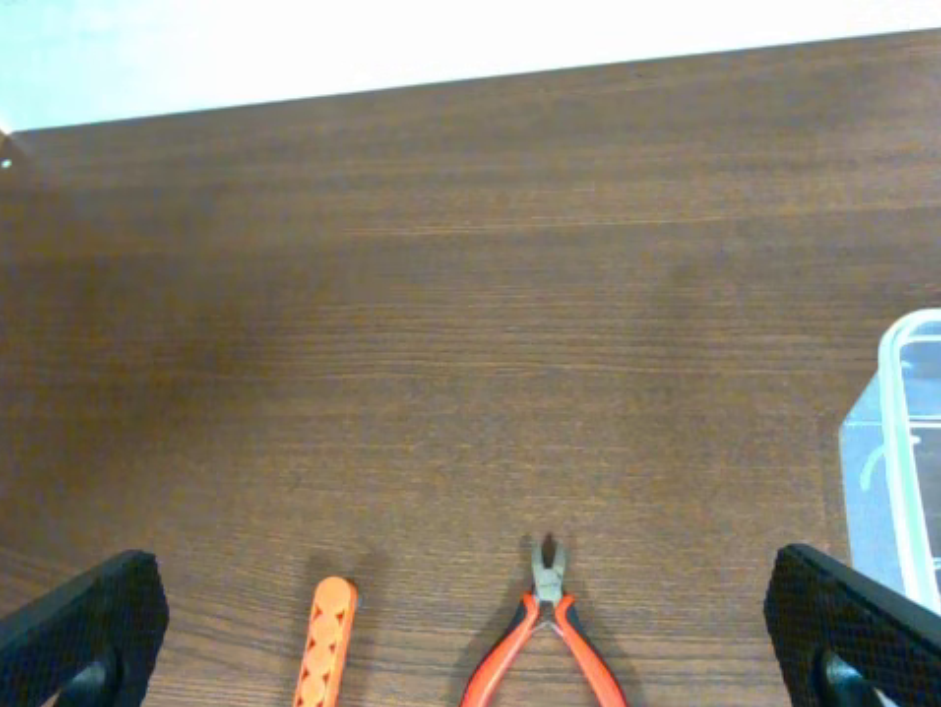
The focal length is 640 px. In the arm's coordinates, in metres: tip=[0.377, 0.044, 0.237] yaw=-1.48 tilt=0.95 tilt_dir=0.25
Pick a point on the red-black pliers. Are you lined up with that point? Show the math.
Red-black pliers: at (540, 599)
Where the gripper would land if lowered vertically: (573, 653)
Error right in the picture ≈ -0.015 m
Error up in the picture ≈ 0.024 m
Picture right, in the arm's axes = (cos(yaw), sin(yaw)) = (cos(-1.48), sin(-1.48)) = (0.091, -0.996)
Picture up, in the arm's axes = (-sin(yaw), cos(yaw)) = (0.996, 0.091)
Move = error right * picture right + error up * picture up = -0.015 * (0.091, -0.996) + 0.024 * (0.996, 0.091) = (0.023, 0.017) m
Goal = tip + move = (0.377, 0.044) + (0.023, 0.017) = (0.400, 0.061) m
Distance to move = sqrt(0.023^2 + 0.017^2) = 0.029 m
Lined up (within 0.02 m)? 0.029 >= 0.02, so no
